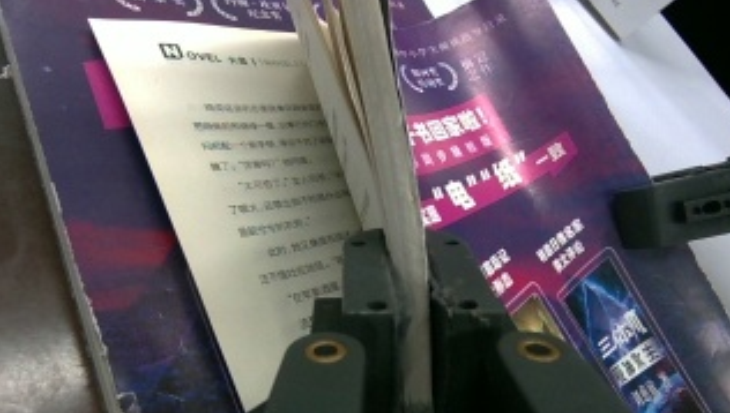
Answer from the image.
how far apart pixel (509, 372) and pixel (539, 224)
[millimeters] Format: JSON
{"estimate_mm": 135}
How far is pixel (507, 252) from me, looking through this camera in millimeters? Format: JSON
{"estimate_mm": 173}
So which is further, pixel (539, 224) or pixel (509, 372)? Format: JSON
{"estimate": "pixel (539, 224)"}
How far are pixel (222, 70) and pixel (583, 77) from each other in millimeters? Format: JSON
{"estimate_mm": 166}
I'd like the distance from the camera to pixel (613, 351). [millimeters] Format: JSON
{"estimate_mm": 171}
